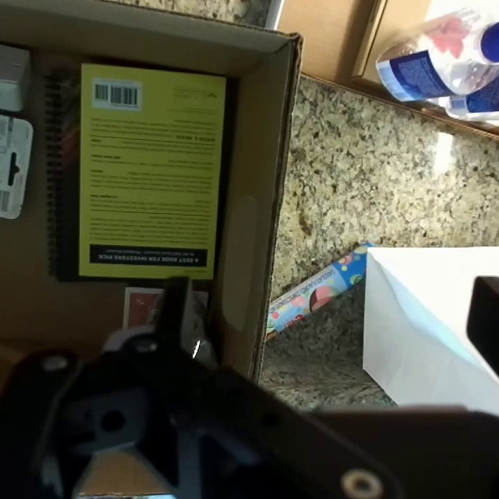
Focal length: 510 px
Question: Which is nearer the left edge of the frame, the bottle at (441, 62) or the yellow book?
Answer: the yellow book

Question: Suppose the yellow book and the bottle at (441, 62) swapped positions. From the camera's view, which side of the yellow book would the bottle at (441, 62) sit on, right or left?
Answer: left

